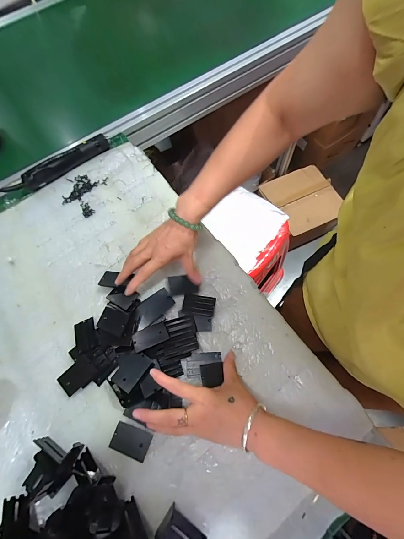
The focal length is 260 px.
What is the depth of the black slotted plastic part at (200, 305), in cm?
45.6
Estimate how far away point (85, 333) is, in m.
0.438
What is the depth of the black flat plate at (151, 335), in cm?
42.1
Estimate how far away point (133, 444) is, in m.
0.382
